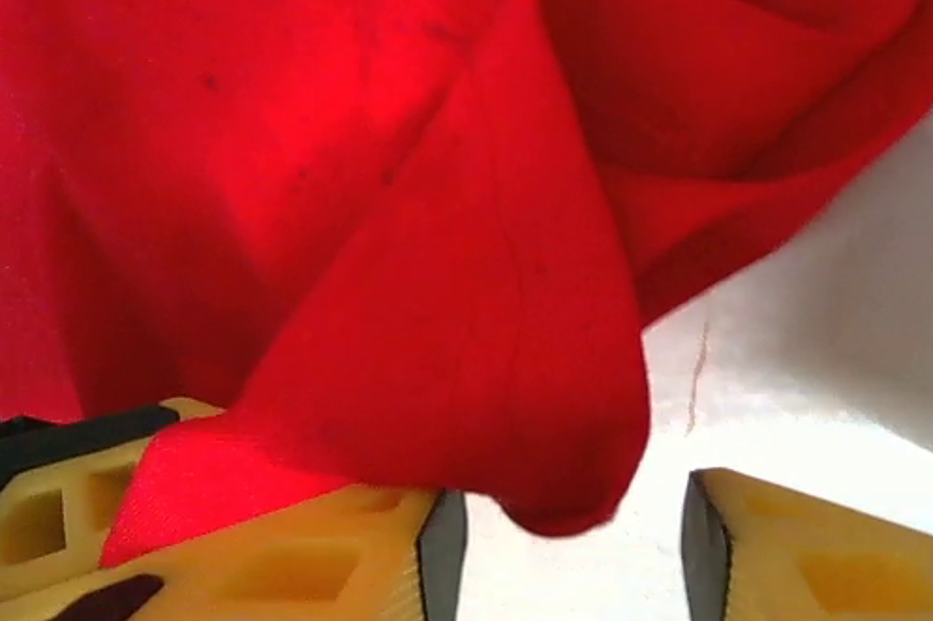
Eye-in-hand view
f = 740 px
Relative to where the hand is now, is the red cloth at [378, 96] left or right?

left

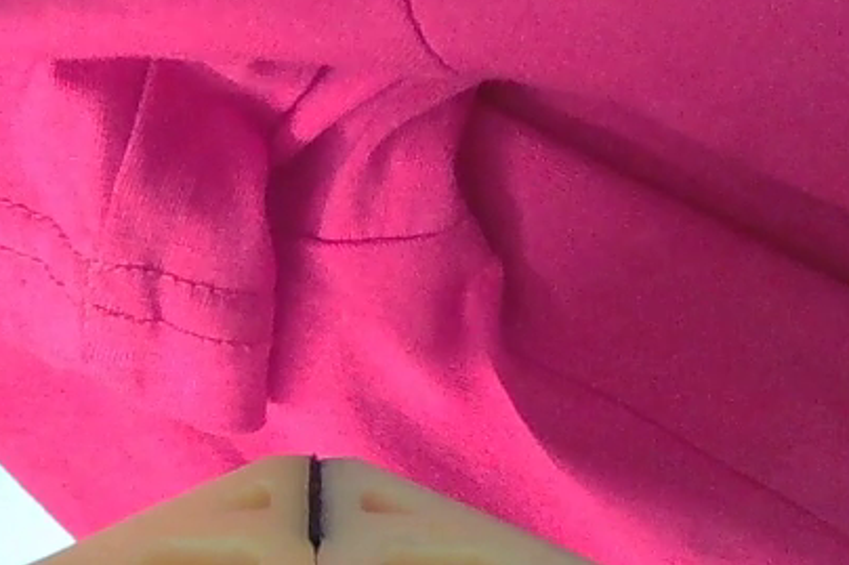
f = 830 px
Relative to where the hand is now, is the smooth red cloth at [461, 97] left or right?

right

